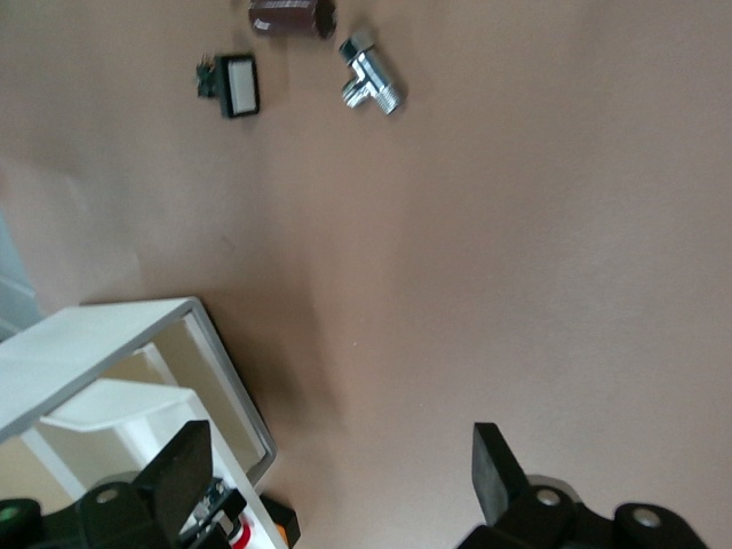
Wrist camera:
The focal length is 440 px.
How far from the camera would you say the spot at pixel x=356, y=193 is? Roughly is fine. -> 39 cm
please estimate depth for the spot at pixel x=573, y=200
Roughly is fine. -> 31 cm
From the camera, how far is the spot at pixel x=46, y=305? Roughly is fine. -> 82 cm
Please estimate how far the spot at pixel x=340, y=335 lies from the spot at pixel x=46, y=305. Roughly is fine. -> 66 cm
